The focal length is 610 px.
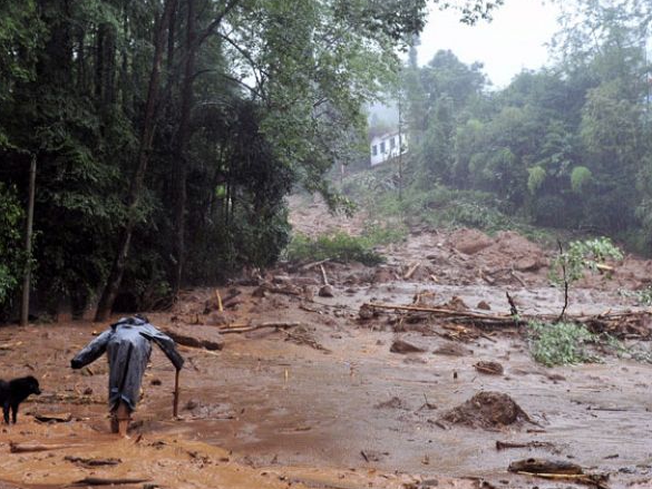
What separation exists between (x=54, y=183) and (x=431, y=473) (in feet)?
33.3

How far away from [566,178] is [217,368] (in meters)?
31.8

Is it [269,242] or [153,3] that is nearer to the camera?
[153,3]

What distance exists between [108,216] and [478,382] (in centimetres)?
818

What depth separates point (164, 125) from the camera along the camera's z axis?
16.2 metres

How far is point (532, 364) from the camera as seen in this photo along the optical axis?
12262mm

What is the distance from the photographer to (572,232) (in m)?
35.8

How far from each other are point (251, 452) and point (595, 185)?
3396 centimetres

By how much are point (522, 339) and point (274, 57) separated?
9.06m

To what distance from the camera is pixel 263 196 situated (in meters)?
19.6

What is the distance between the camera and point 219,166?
18425 millimetres

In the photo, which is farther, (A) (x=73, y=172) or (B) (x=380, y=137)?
(B) (x=380, y=137)

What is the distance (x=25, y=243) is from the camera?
11.9 meters

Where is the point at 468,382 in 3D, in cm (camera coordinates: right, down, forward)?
(242, 235, 1039)

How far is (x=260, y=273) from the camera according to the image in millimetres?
23190

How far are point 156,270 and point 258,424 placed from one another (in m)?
9.86

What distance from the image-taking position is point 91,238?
13.8 meters

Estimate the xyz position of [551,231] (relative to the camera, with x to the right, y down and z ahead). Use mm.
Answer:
(13129, -782, 35793)

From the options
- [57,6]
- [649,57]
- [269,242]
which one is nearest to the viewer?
[57,6]

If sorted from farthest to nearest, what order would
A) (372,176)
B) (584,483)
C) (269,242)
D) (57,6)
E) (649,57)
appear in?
(372,176), (649,57), (269,242), (57,6), (584,483)

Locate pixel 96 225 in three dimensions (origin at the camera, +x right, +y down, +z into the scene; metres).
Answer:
(-5.08, -0.42, 13.36)

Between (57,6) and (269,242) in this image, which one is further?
(269,242)

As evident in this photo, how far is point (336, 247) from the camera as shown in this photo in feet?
93.3
